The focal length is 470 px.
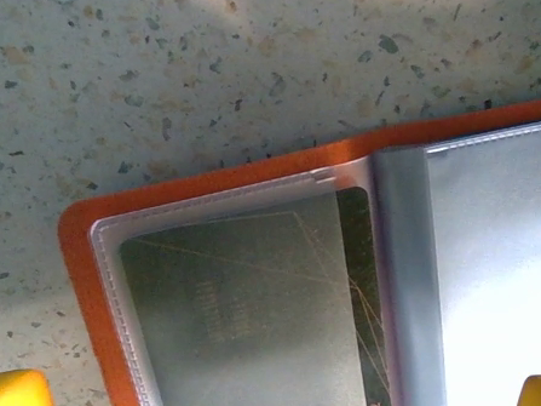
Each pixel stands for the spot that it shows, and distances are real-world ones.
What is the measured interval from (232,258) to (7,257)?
57 millimetres

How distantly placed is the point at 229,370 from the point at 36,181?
6.3 cm

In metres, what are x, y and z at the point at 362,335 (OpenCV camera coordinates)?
(0.022, 0.032, 0.112)

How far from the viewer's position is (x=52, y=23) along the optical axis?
0.338 ft

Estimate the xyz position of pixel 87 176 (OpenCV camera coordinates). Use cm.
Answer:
(-4.3, -0.6, 11.1)

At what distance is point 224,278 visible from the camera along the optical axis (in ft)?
0.338

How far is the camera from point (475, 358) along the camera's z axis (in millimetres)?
113

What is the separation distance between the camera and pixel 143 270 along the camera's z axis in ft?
0.330

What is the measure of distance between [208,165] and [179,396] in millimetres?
54

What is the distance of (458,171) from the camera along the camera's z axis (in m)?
0.103

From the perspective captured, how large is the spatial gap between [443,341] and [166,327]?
0.065m

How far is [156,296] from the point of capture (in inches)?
4.01

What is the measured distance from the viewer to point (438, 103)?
0.114m

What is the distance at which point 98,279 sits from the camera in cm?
10.1
